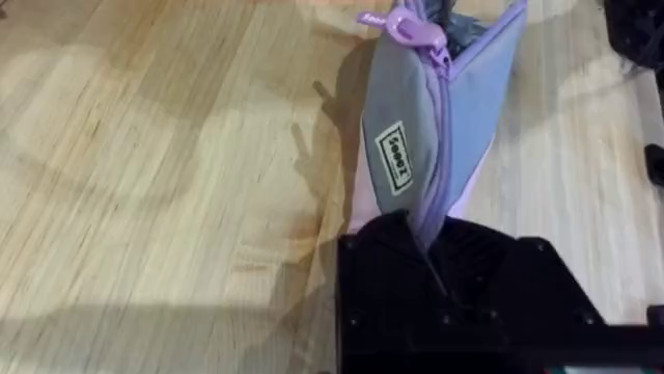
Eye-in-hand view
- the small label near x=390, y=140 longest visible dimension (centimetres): 3.4
